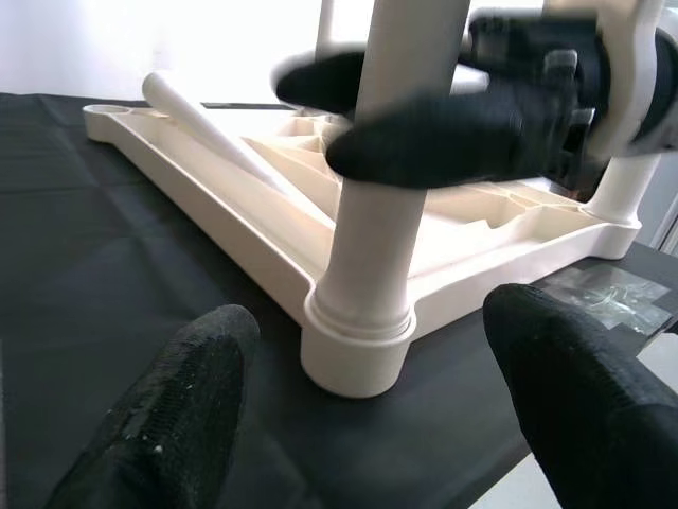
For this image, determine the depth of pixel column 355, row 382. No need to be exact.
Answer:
20 centimetres
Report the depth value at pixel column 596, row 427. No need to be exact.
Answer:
6 centimetres
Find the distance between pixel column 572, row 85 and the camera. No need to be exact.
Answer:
13 centimetres
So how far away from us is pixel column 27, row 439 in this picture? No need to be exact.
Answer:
16 centimetres
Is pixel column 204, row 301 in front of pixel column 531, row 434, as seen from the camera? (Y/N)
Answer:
N
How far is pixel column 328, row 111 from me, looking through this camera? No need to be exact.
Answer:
19 centimetres
